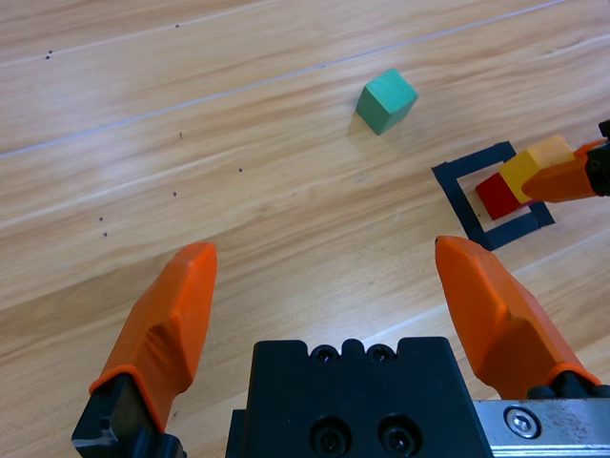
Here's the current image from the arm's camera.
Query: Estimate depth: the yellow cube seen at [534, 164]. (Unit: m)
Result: 0.315 metres.
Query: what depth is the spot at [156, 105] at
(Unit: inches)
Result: 15.0 inches.
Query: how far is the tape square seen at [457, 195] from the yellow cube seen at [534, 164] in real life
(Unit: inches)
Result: 3.4 inches.
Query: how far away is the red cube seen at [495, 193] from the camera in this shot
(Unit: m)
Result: 0.369 metres.
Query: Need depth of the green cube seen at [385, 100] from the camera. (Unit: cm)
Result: 36.4 centimetres.
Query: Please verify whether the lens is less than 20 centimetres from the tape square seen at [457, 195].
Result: No.
